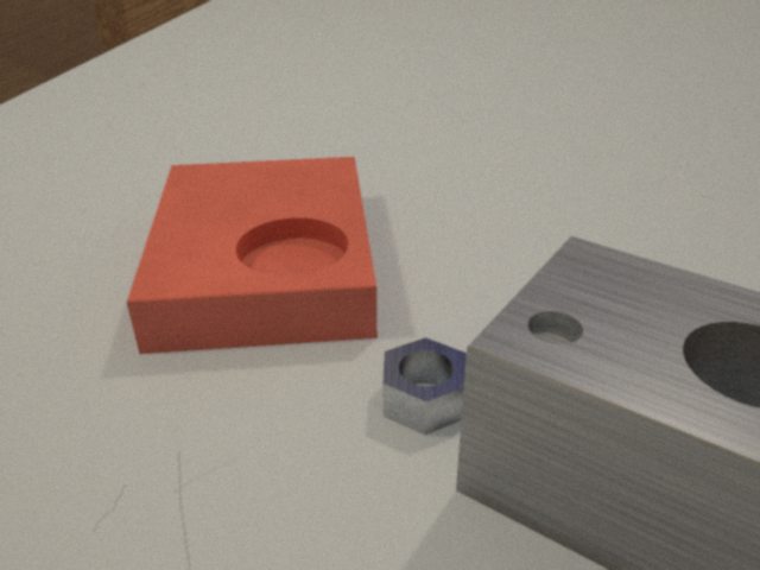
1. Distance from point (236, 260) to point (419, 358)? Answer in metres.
Approximately 0.075 metres
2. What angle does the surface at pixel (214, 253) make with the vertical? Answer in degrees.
Approximately 90 deg
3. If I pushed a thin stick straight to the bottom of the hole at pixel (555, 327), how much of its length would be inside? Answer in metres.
Approximately 0.005 metres
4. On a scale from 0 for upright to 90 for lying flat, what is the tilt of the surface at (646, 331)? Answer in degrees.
Approximately 90 deg
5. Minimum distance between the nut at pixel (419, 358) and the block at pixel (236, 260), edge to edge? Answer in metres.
Approximately 0.022 metres
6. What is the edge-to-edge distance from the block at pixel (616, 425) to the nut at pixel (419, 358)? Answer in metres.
Approximately 0.011 metres
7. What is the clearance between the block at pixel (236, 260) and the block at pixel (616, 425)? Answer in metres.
Approximately 0.056 metres
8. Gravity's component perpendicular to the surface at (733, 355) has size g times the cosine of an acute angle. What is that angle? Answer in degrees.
Approximately 90 deg
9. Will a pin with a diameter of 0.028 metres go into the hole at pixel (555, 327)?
No
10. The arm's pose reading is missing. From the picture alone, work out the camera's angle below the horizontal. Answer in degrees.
Approximately 34 deg
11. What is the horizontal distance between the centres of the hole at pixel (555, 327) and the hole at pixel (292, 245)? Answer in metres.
Approximately 0.114 metres
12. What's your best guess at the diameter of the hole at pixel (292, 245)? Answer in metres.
Approximately 0.041 metres
